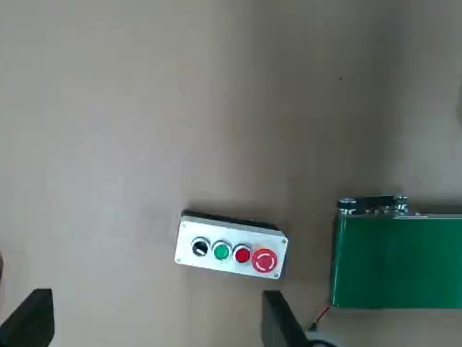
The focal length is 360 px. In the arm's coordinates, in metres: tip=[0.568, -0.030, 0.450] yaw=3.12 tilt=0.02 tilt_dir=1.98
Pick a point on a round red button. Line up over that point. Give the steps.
Round red button: pixel (263, 260)
Going straight down, the gripper lands at: (176, 172)
Error right in the image: about 0.133 m
Error up in the image: about -0.124 m
Image right, in the arm's axes = (cos(yaw), sin(yaw)) = (cos(3.12), sin(3.12)) = (-1.000, 0.022)
Image up, in the arm's axes = (-sin(yaw), cos(yaw)) = (-0.022, -1.000)
Move = error right * image right + error up * image up = 0.133 * (-1.000, 0.022) + (-0.124) * (-0.022, -1.000) = (-0.130, 0.127) m
New position = tip + move = (0.568, -0.030) + (-0.130, 0.127) = (0.438, 0.097) m
Length of the move = sqrt((-0.130)^2 + 0.127^2) = 0.182 m
Lined up before the move (within 0.02 m)? 0.182 >= 0.02, so no
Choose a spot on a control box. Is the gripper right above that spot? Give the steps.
Control box: pixel (212, 242)
Going straight down, the gripper lands at: (176, 172)
Error right in the image: about 0.057 m
Error up in the image: about -0.102 m
Image right, in the arm's axes = (cos(yaw), sin(yaw)) = (cos(3.12), sin(3.12)) = (-1.000, 0.022)
Image up, in the arm's axes = (-sin(yaw), cos(yaw)) = (-0.022, -1.000)
Move = error right * image right + error up * image up = 0.057 * (-1.000, 0.022) + (-0.102) * (-0.022, -1.000) = (-0.055, 0.103) m
New position = tip + move = (0.568, -0.030) + (-0.055, 0.103) = (0.513, 0.073) m
Length of the move = sqrt((-0.055)^2 + 0.103^2) = 0.117 m
Lined up (within 0.02 m)? 0.117 >= 0.02, so no
